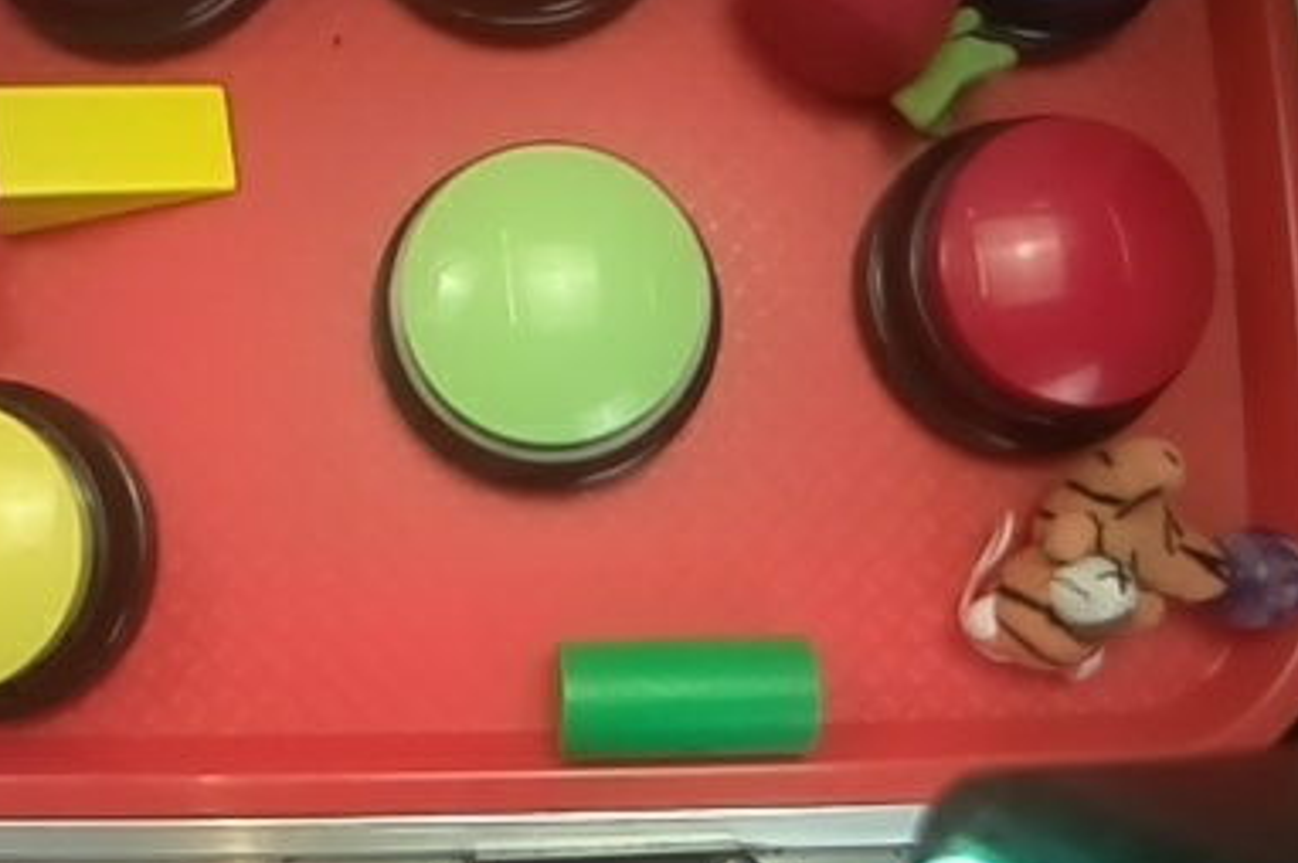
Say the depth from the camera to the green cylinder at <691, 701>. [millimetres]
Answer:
262mm
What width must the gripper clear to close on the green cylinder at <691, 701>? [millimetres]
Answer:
28mm
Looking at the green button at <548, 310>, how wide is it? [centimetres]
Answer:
8.0cm
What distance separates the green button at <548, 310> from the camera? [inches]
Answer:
10.2in
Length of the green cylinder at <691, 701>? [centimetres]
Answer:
6.2cm
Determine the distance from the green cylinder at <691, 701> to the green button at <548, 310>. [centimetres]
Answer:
9.7cm
